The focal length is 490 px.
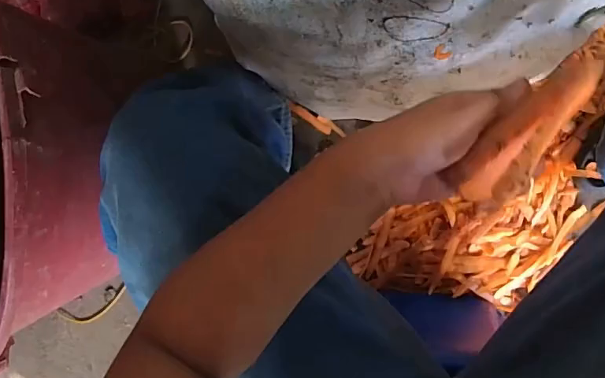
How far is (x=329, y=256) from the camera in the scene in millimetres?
304

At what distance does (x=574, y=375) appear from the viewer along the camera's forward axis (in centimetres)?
33.2

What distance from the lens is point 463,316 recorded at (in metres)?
0.773

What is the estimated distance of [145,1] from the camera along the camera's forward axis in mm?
855

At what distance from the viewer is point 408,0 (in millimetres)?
332

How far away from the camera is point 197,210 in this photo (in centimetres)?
34.7

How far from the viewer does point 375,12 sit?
351 millimetres

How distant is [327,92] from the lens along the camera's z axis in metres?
0.499
